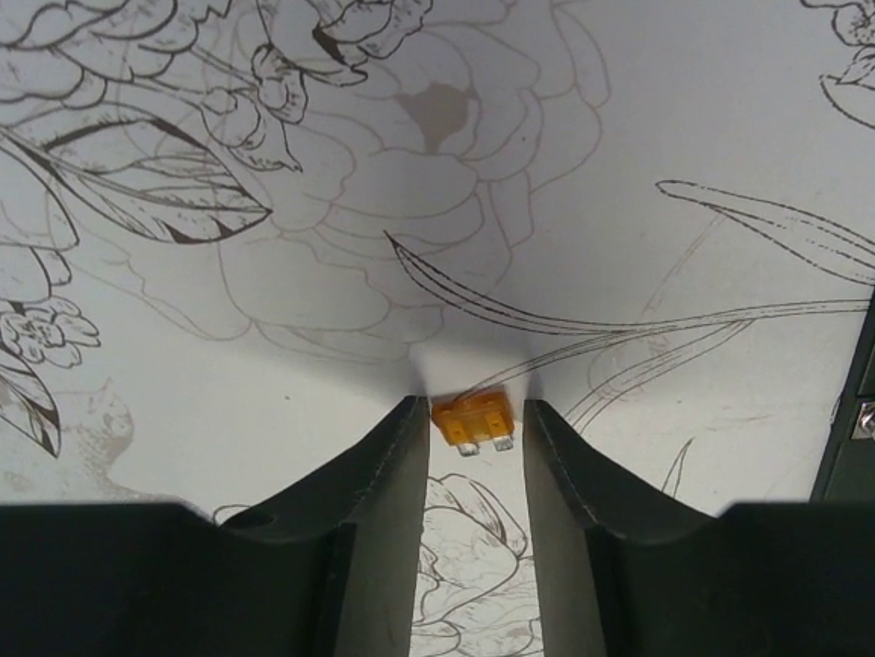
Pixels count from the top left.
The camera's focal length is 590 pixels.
the orange fuse @ <482, 418> fingertip range: 7 mm
